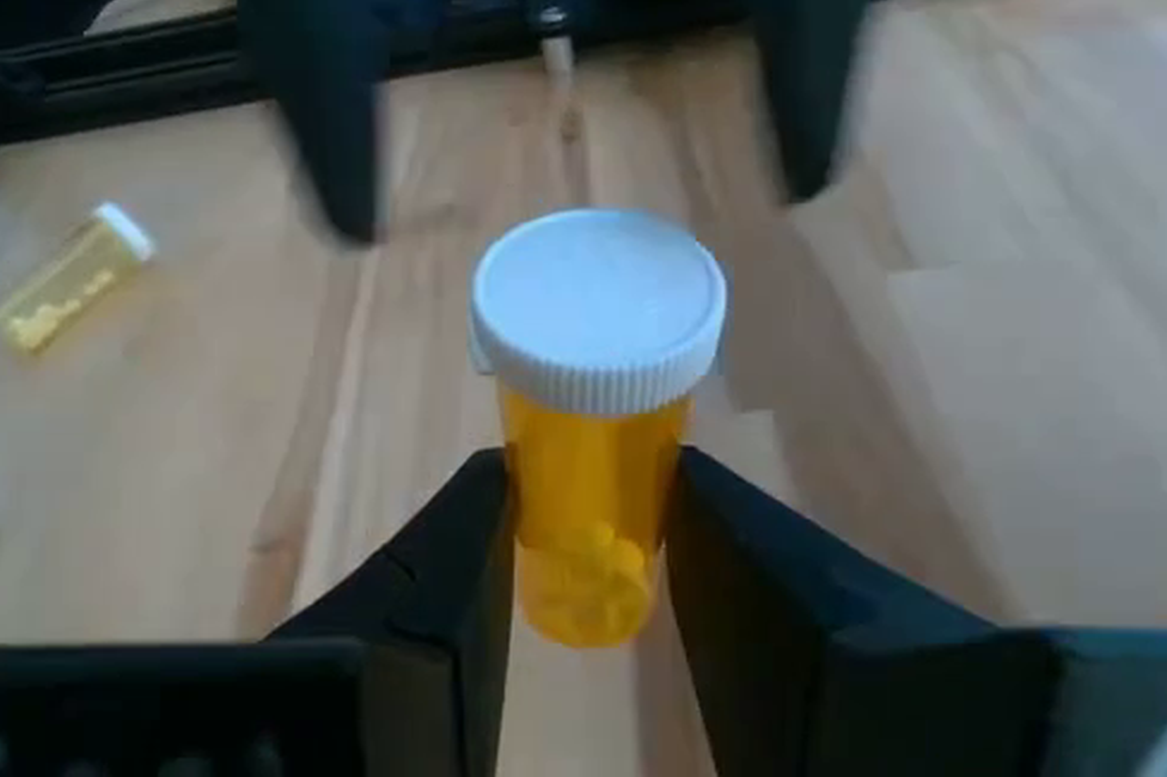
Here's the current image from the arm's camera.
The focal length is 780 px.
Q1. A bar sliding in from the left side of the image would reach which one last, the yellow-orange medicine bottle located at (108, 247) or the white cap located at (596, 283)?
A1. the white cap

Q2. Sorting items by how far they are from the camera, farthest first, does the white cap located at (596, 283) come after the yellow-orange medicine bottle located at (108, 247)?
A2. yes

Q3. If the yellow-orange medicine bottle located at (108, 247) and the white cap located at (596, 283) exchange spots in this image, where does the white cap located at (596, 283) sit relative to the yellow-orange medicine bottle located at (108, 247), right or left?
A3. left

